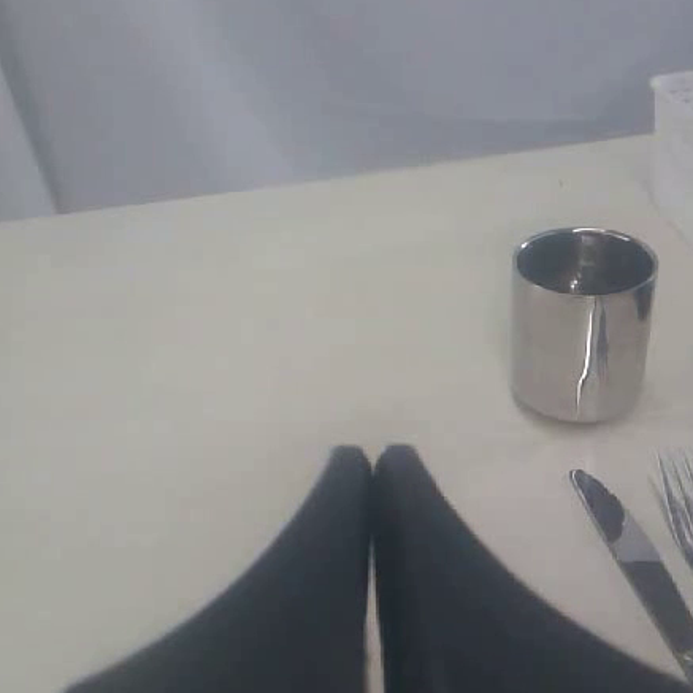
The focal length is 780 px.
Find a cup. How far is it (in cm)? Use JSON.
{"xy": [576, 329], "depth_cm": 34.4}
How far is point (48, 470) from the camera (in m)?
0.384
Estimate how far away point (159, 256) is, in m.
0.569
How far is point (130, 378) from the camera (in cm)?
44.3
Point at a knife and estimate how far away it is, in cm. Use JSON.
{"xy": [636, 554], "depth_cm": 31.3}
